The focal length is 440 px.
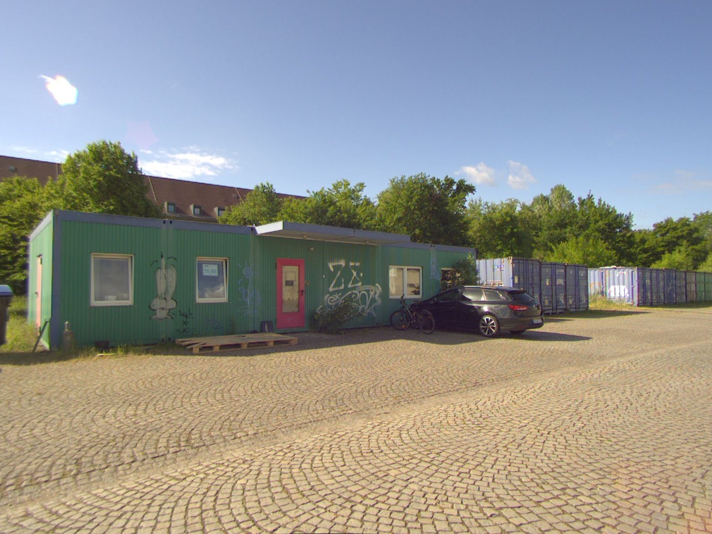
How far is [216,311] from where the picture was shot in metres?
11.6

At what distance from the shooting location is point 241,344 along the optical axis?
32.3 ft

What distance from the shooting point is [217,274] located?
11970mm

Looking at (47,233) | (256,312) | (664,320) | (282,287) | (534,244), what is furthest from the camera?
(534,244)

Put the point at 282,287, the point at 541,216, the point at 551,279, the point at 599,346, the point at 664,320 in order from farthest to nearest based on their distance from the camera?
1. the point at 541,216
2. the point at 551,279
3. the point at 664,320
4. the point at 282,287
5. the point at 599,346

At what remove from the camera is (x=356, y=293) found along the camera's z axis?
1495 centimetres

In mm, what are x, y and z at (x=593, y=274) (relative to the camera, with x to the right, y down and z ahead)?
(16786, 551, 32074)

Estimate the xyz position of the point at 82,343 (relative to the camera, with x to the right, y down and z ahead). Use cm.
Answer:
(-583, 157, 902)

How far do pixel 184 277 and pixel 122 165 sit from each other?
26253 millimetres

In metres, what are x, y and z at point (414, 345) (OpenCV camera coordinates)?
(1.33, 1.72, 10.15)

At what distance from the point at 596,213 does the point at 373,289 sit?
67.1 meters

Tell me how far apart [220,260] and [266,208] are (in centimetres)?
4796

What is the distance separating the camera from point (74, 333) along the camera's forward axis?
30.7 ft

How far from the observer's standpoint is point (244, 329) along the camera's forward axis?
11.2 metres

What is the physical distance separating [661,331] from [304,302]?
35.8 ft

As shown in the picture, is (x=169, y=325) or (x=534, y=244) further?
(x=534, y=244)

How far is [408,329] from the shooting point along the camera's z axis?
509 inches

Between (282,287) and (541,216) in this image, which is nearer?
(282,287)

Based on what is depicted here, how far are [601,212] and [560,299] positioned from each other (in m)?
56.2

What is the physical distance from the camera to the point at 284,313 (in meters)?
13.0

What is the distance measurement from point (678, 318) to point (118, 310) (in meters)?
20.5

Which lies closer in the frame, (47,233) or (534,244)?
(47,233)

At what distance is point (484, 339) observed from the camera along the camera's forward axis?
11.2 m
